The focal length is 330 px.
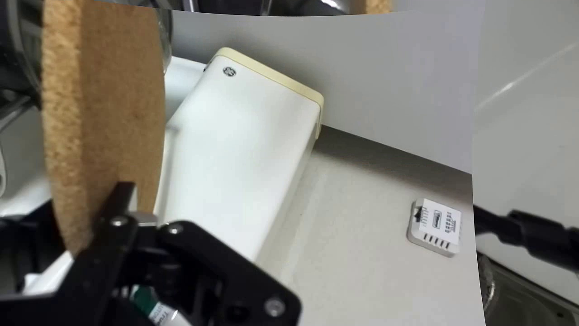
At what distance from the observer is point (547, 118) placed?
0.462 meters

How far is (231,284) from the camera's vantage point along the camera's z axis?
0.093 m

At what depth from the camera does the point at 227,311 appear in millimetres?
87

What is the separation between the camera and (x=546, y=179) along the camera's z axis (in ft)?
1.698

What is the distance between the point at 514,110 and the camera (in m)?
0.465

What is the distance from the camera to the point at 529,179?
20.66 inches

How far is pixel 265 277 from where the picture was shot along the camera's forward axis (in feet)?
0.345

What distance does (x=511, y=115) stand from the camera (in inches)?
18.54
